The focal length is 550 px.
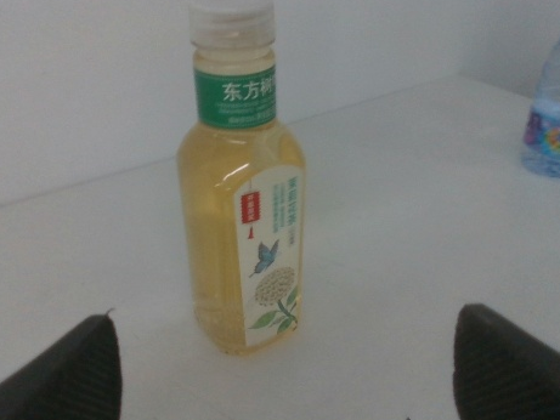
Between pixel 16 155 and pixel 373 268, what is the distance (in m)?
0.32

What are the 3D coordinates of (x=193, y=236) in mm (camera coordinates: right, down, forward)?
(-48, 15, 305)

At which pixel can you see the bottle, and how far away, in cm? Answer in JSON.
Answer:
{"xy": [241, 185], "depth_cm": 27.1}

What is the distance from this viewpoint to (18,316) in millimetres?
369

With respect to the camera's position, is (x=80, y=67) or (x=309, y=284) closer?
(x=309, y=284)

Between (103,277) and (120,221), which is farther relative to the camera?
(120,221)

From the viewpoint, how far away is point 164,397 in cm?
31.5

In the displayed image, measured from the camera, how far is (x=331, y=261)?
1.359 feet

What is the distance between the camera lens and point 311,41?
1.952 feet

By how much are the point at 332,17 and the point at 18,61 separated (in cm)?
31.9

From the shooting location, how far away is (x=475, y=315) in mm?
109

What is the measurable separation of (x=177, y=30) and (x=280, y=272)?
0.950 ft

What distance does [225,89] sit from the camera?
0.842 feet

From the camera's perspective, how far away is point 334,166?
531 mm

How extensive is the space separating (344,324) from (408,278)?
0.07 meters

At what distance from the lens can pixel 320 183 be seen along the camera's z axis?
505 millimetres

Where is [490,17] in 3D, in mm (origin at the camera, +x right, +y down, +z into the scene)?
(281, -258, 744)

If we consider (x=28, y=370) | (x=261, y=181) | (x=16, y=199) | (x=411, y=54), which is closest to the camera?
(x=28, y=370)
